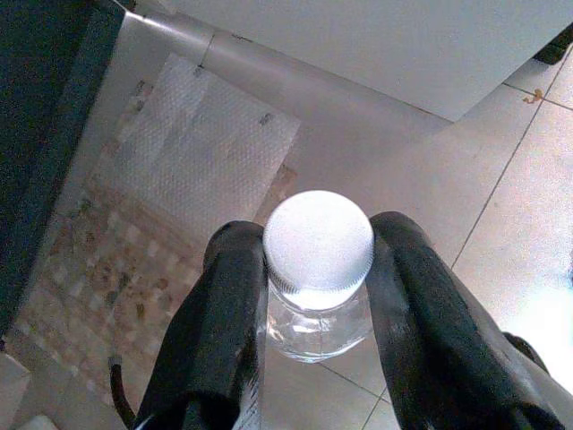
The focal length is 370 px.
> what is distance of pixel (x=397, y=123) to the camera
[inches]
25.0 inches
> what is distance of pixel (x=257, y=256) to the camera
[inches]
3.2 inches
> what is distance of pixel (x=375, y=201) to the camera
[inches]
25.4 inches
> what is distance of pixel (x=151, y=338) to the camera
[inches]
29.7 inches
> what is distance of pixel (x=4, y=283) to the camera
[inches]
31.3 inches
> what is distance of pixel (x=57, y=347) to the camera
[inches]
32.0 inches
